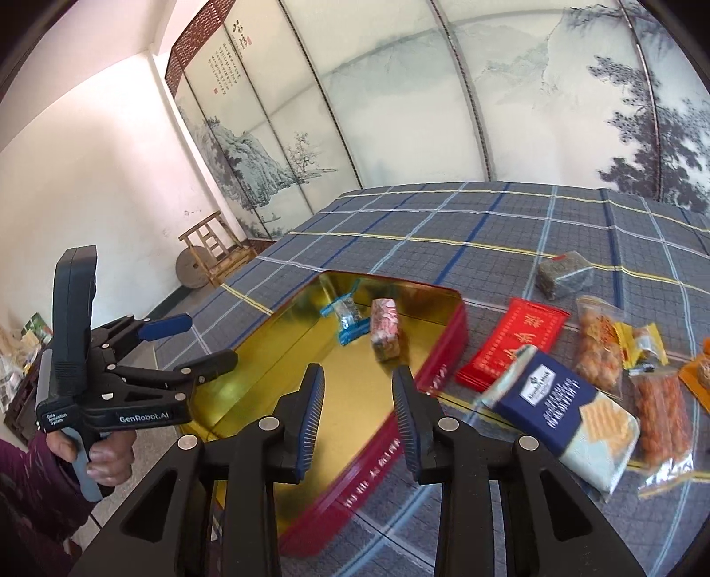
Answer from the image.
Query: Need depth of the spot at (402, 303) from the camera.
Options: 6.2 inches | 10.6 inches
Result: 10.6 inches
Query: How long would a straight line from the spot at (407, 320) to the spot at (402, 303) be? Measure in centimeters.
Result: 2.0 centimeters
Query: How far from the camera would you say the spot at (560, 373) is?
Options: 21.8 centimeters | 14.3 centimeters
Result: 14.3 centimeters
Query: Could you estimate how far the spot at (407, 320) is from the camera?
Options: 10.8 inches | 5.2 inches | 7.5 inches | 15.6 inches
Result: 10.8 inches
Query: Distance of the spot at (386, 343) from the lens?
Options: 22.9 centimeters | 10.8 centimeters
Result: 22.9 centimeters
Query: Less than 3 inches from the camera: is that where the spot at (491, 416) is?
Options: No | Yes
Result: No
